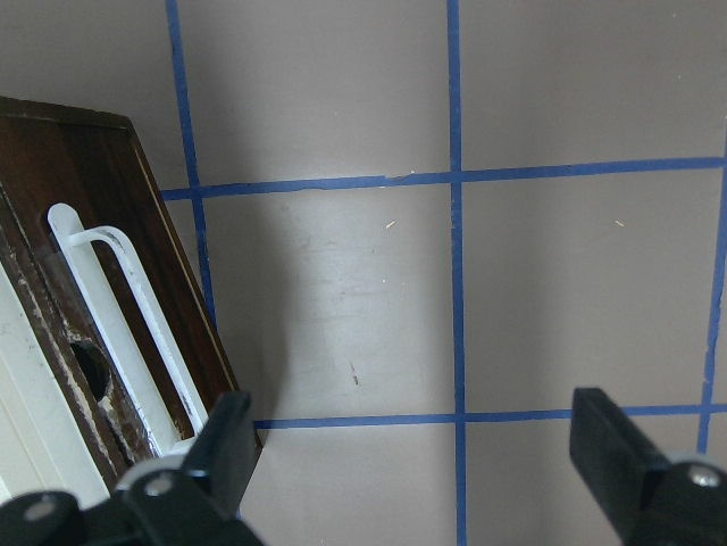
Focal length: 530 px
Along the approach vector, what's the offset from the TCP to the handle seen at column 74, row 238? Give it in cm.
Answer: 17.5 cm in the pointing direction.
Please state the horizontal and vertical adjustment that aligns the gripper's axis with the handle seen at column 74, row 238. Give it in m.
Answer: You'd move 0.201 m left and 0.023 m up.
